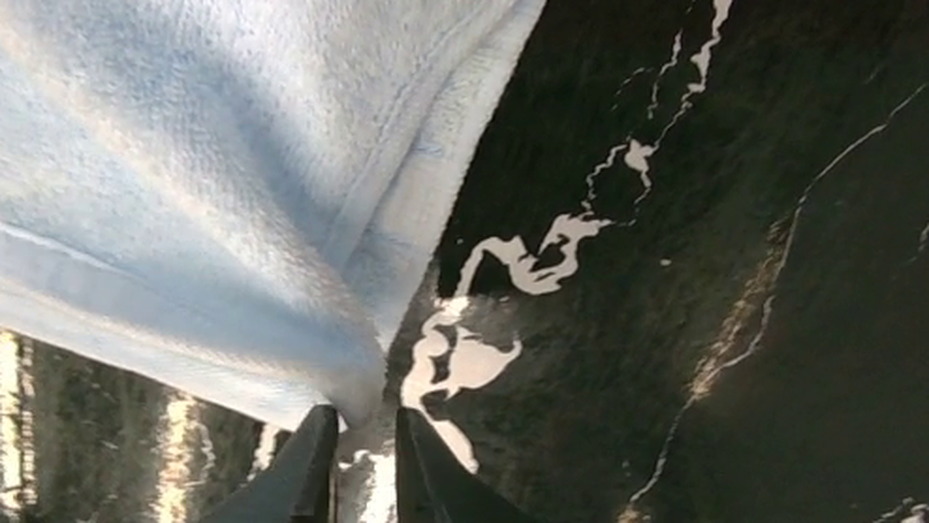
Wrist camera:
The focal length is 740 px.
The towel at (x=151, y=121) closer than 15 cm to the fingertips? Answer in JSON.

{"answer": true}

